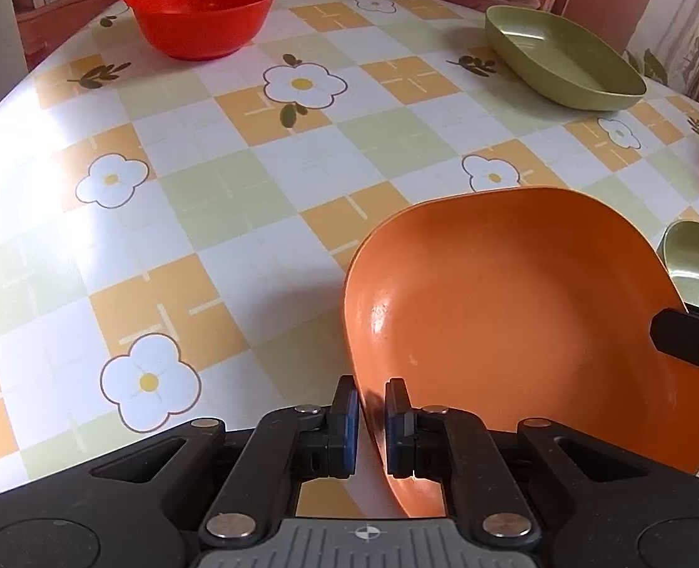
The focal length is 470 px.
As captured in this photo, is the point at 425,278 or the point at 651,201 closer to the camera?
the point at 425,278

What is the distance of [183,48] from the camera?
10.96 inches

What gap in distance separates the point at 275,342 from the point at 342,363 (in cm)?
3.0

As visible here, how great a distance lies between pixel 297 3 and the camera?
0.371m

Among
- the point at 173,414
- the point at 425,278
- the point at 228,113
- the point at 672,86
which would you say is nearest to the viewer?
the point at 173,414

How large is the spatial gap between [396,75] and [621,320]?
0.234 m

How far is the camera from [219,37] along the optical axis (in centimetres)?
27.8

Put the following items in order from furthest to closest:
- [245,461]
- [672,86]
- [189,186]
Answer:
[672,86]
[189,186]
[245,461]

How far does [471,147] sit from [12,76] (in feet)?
3.502

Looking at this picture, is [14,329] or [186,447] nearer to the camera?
[186,447]

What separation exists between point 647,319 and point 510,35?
1.074ft

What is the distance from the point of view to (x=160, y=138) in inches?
9.91

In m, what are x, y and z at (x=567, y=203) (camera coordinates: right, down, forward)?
(0.097, -0.036, 0.191)

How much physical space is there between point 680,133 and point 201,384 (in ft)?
1.540

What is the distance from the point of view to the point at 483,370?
0.183 m

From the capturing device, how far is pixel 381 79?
12.39 inches

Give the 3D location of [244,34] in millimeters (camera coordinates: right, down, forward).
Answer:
(-74, -173, 288)

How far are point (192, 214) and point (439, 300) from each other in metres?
0.128

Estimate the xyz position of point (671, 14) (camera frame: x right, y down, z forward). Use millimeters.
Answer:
(450, -380, 459)

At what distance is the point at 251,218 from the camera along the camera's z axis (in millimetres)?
229

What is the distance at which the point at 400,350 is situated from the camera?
181 mm

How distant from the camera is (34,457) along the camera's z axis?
0.149m

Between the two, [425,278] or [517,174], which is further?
[517,174]
